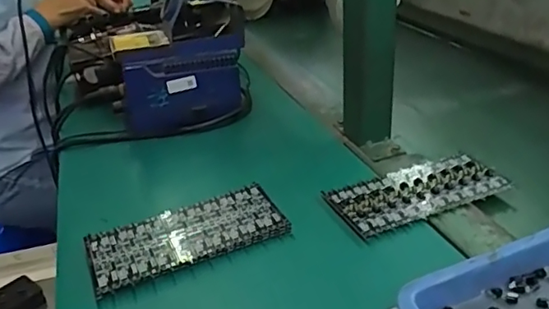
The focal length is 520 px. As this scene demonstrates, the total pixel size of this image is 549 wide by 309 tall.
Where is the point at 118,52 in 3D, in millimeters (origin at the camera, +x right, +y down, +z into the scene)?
(-188, -123, 631)

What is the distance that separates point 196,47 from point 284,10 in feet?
2.070

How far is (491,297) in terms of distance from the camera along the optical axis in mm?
365

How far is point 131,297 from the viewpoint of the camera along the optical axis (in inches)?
15.72

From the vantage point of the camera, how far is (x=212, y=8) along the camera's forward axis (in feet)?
2.704

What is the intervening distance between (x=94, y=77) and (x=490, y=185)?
0.550 meters

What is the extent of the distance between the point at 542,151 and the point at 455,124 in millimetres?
102

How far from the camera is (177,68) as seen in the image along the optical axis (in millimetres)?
634

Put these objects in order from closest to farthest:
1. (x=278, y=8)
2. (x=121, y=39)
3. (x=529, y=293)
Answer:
(x=529, y=293)
(x=121, y=39)
(x=278, y=8)

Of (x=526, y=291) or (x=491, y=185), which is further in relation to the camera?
(x=491, y=185)

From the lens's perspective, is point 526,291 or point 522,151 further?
point 522,151

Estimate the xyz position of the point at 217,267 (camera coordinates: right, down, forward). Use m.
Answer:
(-0.046, 0.091, 0.423)

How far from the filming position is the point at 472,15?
1.042 meters

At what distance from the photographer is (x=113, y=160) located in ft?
2.034

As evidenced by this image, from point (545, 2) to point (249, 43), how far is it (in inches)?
19.75

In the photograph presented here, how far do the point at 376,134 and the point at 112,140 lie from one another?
0.325 meters

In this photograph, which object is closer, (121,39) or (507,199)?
(507,199)

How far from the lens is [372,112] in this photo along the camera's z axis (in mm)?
563

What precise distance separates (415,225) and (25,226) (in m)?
0.843

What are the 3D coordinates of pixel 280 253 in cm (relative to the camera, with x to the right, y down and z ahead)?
(0.5, 8.2, 43.3)

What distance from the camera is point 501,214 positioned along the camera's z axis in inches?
18.66

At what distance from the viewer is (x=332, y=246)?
43.6 centimetres

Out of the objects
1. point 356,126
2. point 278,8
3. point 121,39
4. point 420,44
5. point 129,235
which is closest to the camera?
point 129,235
